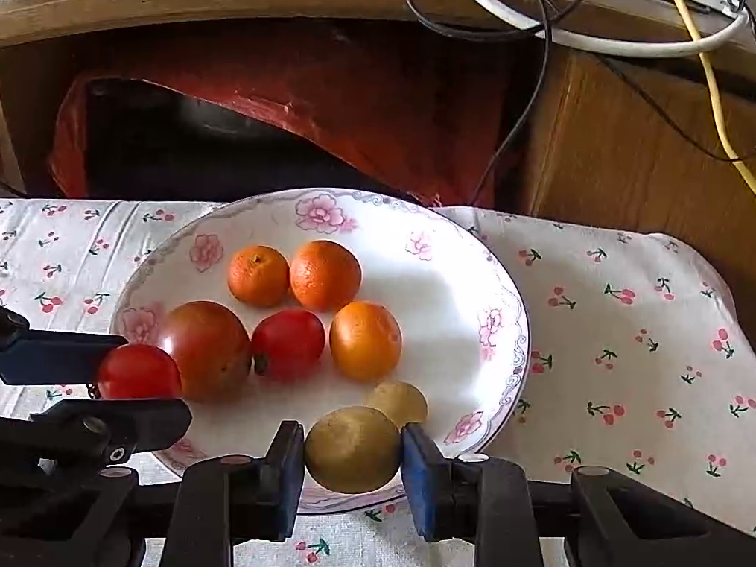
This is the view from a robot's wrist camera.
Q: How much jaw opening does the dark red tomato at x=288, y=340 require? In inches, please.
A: 1.2in
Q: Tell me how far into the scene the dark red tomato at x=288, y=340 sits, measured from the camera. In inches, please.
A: 9.0in
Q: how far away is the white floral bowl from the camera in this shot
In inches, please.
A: 10.3in
